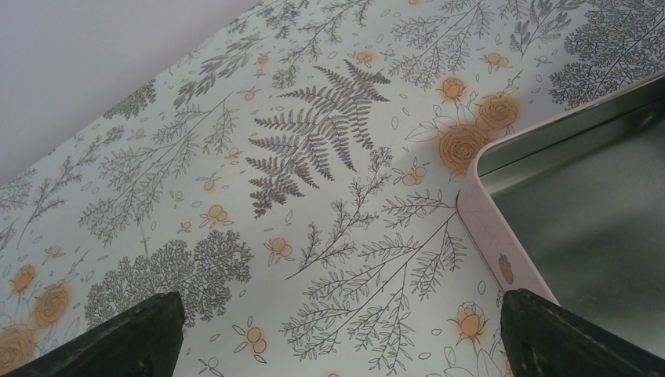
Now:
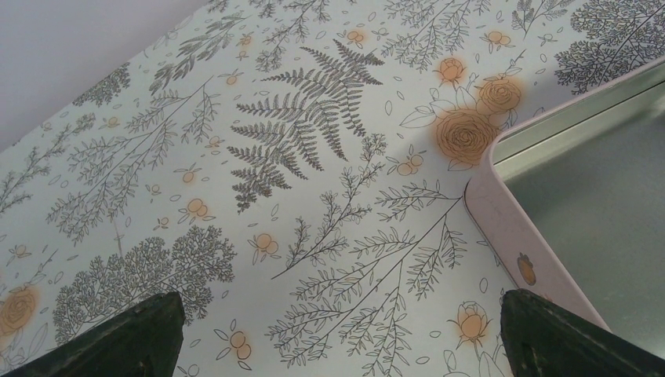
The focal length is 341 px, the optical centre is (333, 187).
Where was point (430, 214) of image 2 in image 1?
[433, 222]
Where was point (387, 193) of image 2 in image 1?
[392, 202]
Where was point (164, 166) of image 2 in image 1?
[187, 174]
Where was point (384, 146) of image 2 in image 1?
[390, 158]
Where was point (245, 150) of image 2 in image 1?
[261, 161]
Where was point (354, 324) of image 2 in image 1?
[361, 322]
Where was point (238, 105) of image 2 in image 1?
[256, 119]
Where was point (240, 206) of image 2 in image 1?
[257, 213]
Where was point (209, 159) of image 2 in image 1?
[229, 168]
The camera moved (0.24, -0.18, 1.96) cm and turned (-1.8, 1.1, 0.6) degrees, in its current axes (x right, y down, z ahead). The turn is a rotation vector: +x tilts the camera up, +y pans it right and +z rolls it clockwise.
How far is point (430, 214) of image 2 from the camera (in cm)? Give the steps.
In image 1: (433, 222)
Lens distortion: small
Corrected for the turn = (433, 222) rotated by (1.8, -1.1, -0.6) degrees = (426, 210)
Parallax in x = 426 - 430 = -4 px, too small to triangulate
Depth by eye: about 21.4 cm
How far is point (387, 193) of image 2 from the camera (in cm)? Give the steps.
In image 1: (392, 202)
Lens distortion: small
Corrected for the turn = (392, 202) rotated by (1.8, -1.1, -0.6) degrees = (385, 191)
Parallax in x = 385 - 387 = -2 px, too small to triangulate
Depth by eye: about 22.4 cm
